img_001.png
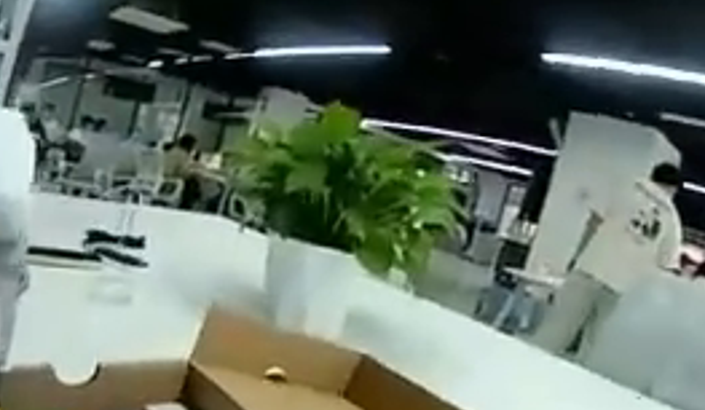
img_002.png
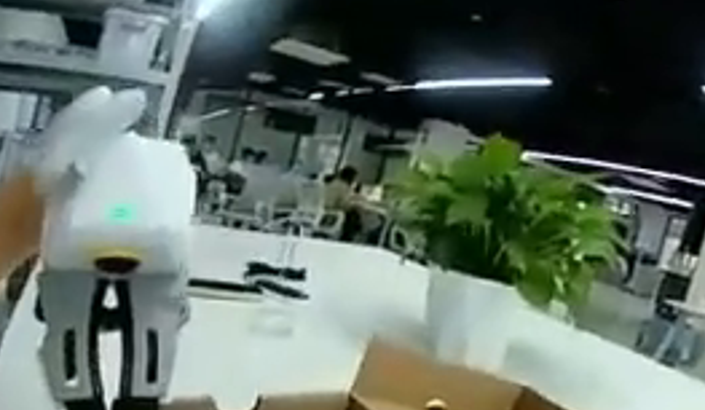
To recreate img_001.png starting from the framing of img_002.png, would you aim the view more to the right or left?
right
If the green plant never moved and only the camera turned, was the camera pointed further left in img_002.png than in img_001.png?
yes
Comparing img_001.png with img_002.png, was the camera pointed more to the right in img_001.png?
yes
